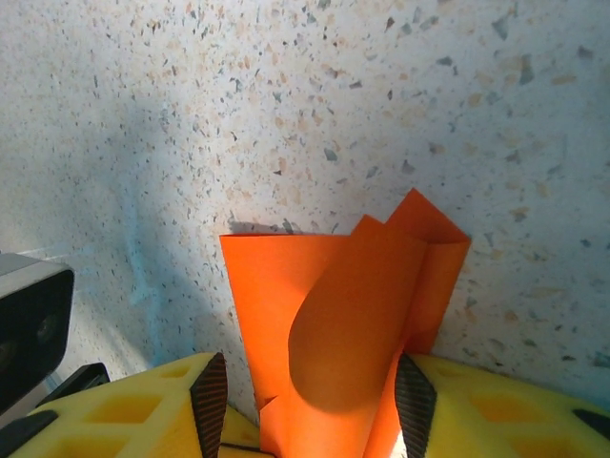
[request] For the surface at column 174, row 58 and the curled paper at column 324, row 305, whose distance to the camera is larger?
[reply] the surface at column 174, row 58
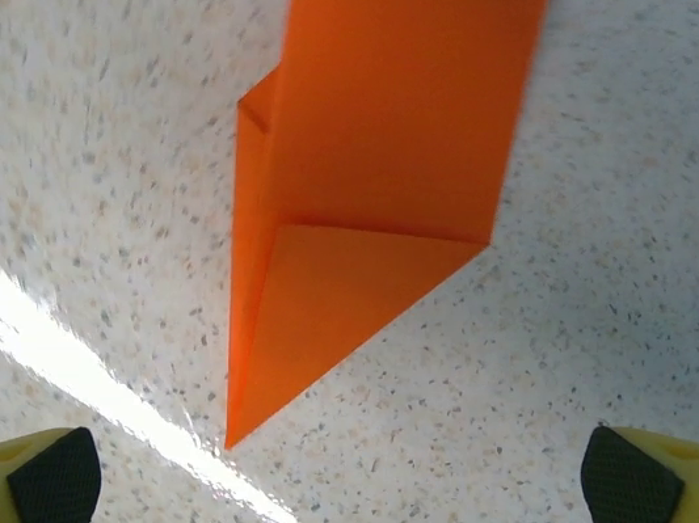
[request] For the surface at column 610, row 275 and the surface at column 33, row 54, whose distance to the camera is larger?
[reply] the surface at column 610, row 275
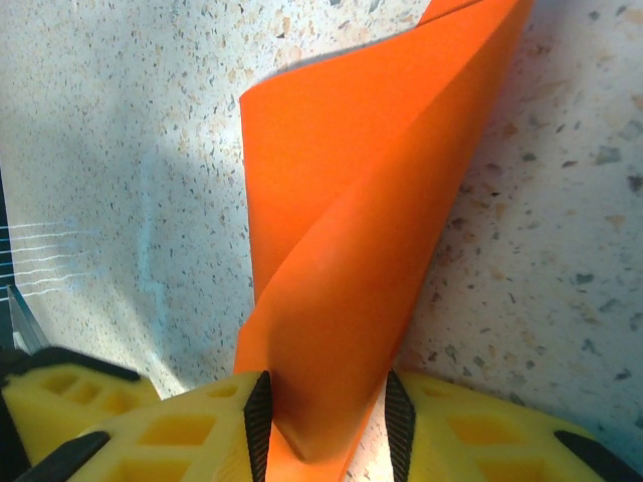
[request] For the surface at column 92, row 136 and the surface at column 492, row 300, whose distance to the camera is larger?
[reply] the surface at column 92, row 136
